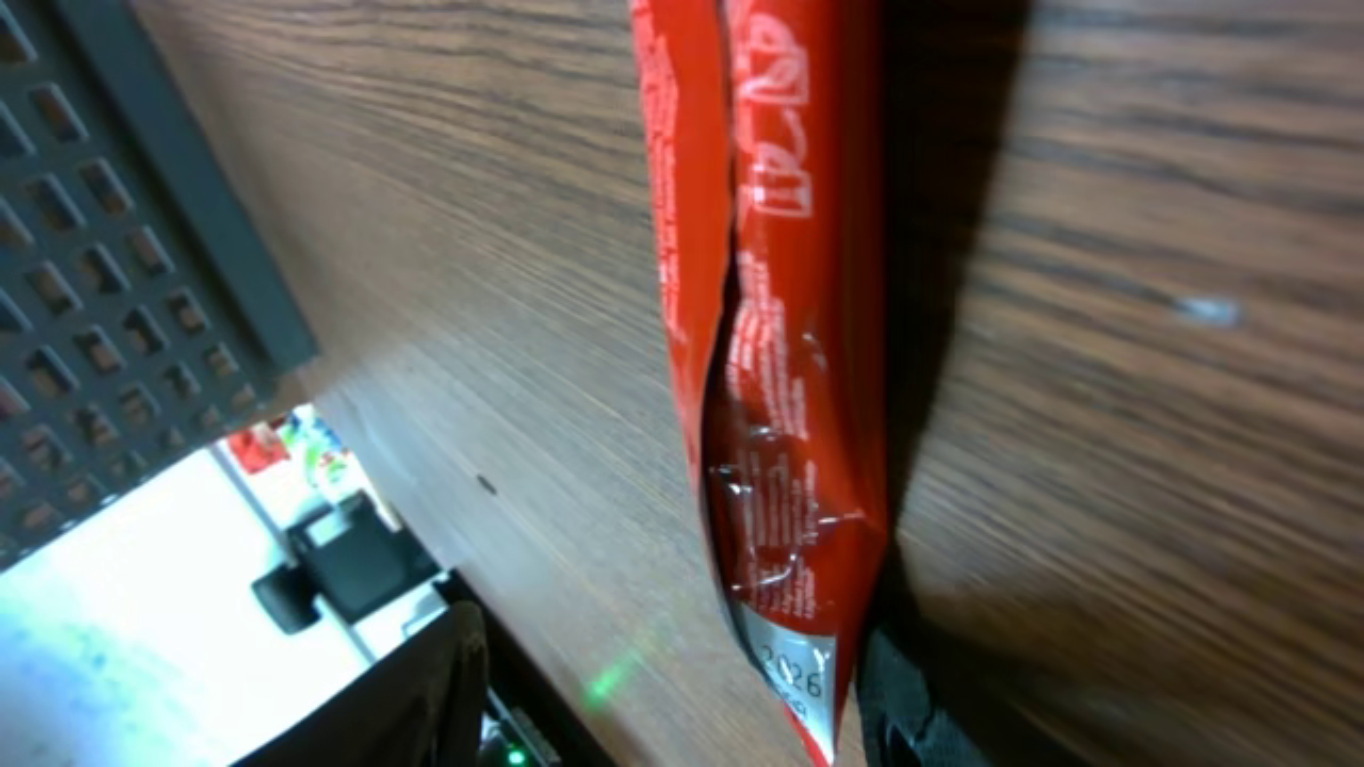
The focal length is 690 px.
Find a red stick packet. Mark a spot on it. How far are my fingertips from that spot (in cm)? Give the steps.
Where the fingertips would meet: at (673, 636), depth: about 9.5 cm
Red stick packet: at (755, 64), depth: about 4.8 cm
Forward = object depth - fingertip depth = 4.8 - 9.5 = -4.7 cm
Right of the fingertips: about 0.6 cm
Down from the fingertips: about -5.7 cm
Straight-line distance = sqrt(forward^2 + right^2 + down^2) = sqrt((-4.7)^2 + 0.6^2 + (-5.7)^2) = 7.4 cm
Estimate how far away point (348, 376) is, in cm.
39.8
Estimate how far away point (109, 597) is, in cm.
228.2
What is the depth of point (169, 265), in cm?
37.2
